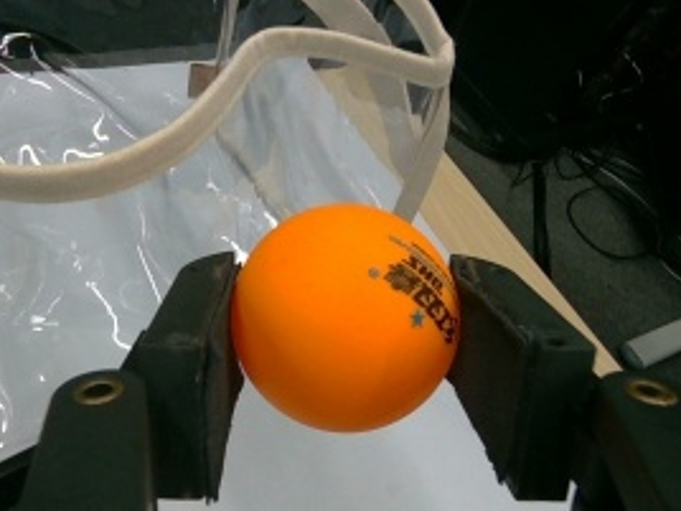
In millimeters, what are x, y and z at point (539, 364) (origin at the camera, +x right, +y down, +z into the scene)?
(25, 14, 72)

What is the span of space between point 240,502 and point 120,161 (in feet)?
0.706

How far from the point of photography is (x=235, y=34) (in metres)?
0.377

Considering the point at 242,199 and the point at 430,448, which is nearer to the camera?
the point at 430,448

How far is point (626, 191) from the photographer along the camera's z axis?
1.736 meters

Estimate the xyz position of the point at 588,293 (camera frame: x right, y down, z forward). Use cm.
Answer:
(61.8, 9.7, 143.6)

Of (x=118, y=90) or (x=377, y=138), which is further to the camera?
(x=377, y=138)

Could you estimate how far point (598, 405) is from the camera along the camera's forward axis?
68 mm

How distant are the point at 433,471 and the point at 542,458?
26.4cm

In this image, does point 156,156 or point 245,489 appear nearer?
point 156,156

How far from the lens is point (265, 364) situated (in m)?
0.085

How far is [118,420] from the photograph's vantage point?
0.196 ft

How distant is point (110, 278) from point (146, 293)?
23mm

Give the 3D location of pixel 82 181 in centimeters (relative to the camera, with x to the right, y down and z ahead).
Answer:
(-5.5, -1.6, 11.3)

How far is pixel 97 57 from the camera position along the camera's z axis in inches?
16.39

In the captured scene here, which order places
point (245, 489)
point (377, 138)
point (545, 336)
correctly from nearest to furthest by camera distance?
point (545, 336) < point (245, 489) < point (377, 138)

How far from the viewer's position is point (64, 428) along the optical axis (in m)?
0.058

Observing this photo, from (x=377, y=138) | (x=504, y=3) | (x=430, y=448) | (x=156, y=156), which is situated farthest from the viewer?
(x=504, y=3)

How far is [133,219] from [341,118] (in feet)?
0.725

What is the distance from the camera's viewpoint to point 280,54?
189 millimetres

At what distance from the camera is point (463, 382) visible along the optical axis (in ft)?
0.301

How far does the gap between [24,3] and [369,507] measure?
36.1 cm

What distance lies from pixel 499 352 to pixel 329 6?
247 mm
